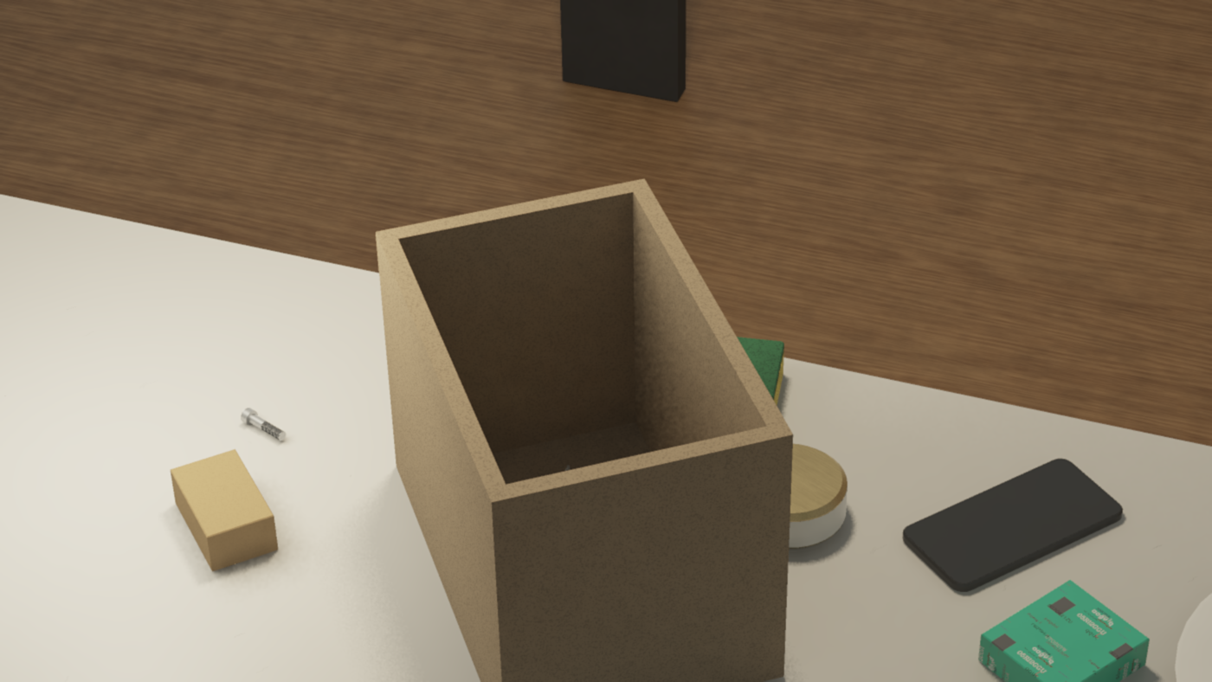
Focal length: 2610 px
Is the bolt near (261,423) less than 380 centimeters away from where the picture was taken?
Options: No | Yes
Yes
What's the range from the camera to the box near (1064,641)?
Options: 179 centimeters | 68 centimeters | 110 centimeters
179 centimeters
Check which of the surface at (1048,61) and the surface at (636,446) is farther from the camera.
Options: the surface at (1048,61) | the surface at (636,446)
the surface at (1048,61)
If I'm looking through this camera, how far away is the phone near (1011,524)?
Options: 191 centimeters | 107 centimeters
191 centimeters
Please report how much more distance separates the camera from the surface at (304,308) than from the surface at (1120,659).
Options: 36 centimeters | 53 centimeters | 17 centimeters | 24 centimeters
36 centimeters
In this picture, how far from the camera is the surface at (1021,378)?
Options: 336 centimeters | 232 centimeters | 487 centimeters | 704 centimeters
336 centimeters
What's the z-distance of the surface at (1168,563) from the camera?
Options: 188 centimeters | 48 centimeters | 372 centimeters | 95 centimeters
188 centimeters
